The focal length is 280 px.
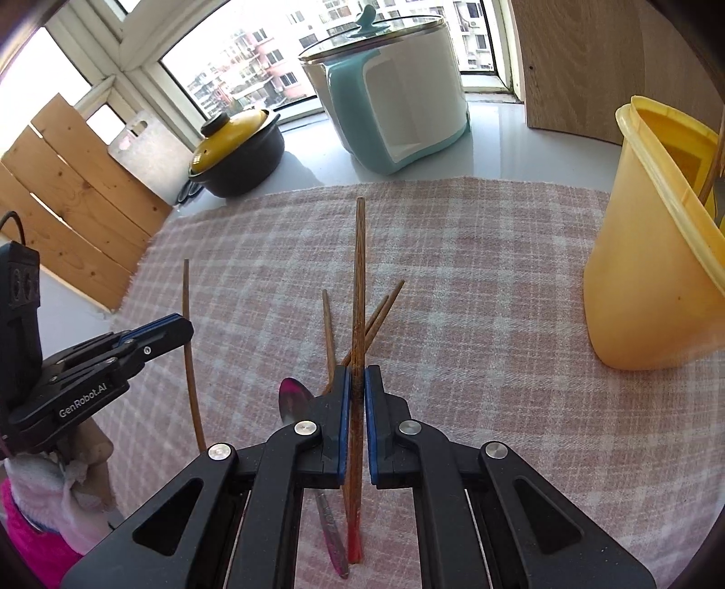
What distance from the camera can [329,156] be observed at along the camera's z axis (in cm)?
34.7

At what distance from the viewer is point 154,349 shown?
0.137 m

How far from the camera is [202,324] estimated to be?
286mm

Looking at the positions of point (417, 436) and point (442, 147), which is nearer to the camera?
point (417, 436)

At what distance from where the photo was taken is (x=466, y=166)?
0.253 metres

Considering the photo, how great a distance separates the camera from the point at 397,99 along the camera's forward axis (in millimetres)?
205

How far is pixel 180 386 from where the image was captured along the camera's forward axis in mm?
260

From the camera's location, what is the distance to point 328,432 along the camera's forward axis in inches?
3.12

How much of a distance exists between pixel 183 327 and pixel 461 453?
0.574ft

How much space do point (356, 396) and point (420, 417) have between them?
0.076 metres

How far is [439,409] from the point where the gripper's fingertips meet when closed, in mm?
74

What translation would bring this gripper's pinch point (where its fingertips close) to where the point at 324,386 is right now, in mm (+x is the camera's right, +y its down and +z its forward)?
(-26, 28, 76)

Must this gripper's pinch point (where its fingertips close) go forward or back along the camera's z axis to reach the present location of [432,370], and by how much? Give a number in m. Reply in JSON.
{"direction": "forward", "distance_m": 0.052}

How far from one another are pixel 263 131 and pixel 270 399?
33.8 cm

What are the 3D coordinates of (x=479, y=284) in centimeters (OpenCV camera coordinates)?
(9.1, -1.3, 19.5)

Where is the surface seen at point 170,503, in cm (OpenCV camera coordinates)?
(-4.6, 5.0, 4.3)

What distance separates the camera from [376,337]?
206mm

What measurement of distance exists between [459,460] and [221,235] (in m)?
0.383

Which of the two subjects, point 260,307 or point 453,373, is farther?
point 260,307

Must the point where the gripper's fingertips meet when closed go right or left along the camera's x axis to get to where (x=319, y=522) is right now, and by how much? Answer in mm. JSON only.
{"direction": "left", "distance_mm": 29}

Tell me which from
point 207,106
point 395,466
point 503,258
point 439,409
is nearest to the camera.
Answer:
point 395,466

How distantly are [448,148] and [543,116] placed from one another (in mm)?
142

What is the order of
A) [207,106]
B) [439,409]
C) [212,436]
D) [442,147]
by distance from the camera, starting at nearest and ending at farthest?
[439,409]
[212,436]
[442,147]
[207,106]

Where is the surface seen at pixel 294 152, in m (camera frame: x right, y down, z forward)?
(-0.100, -0.238, 0.392)

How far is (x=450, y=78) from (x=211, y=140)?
33.0 centimetres

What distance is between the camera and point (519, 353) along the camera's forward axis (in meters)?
0.163
